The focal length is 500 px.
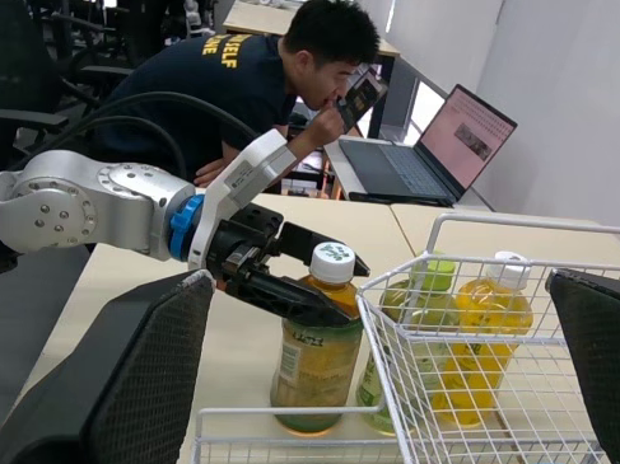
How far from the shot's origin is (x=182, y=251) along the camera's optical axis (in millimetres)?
356

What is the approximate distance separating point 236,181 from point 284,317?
0.100 meters

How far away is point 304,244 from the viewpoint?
39.8 cm

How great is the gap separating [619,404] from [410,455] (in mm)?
121

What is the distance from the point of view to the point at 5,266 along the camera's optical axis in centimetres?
37.9

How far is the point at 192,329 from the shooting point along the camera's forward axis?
0.091m

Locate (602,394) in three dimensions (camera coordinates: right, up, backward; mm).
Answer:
(50, -28, -80)

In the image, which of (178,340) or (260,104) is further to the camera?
(260,104)

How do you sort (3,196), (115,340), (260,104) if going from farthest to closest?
(260,104)
(3,196)
(115,340)

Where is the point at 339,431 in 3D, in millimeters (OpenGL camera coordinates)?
(24, -162, -402)

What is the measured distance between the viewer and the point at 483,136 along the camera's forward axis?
1202 millimetres

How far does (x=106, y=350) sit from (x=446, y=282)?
0.999ft

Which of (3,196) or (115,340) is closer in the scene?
(115,340)

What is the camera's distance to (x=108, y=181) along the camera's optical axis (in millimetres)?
348

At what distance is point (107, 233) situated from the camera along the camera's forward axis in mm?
353

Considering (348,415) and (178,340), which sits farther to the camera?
(348,415)

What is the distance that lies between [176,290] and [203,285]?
13 mm

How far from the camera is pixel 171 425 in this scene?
0.079 metres

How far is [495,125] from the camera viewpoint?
1.180m

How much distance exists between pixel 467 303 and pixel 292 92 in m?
0.849

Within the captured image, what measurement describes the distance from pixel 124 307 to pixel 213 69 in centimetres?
109.4

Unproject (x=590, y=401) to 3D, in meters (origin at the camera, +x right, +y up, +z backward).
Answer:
(0.050, -0.030, -0.085)

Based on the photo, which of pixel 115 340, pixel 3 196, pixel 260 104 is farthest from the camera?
pixel 260 104
